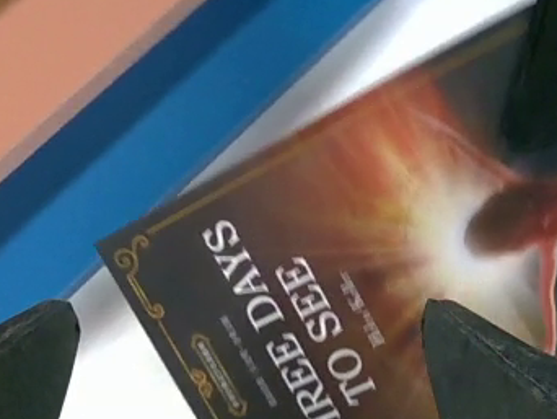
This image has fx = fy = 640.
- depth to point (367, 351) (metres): 0.25
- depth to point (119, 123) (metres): 0.39
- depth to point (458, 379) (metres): 0.12
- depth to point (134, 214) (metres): 0.37
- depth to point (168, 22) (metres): 0.26
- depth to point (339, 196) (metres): 0.24
